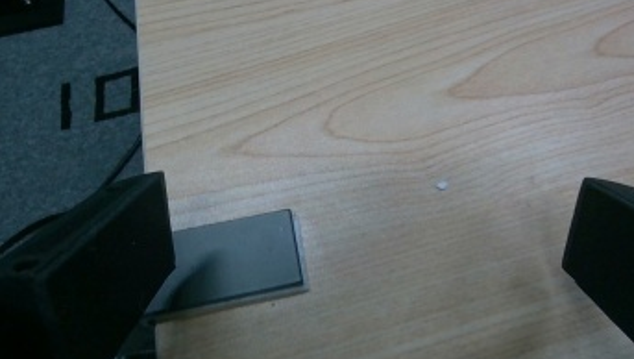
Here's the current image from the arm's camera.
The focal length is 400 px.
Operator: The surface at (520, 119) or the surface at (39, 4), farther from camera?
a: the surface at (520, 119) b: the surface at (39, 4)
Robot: b
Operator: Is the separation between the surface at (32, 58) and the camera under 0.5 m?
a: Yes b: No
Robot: b
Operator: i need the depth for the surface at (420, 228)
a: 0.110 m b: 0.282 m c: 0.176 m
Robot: a
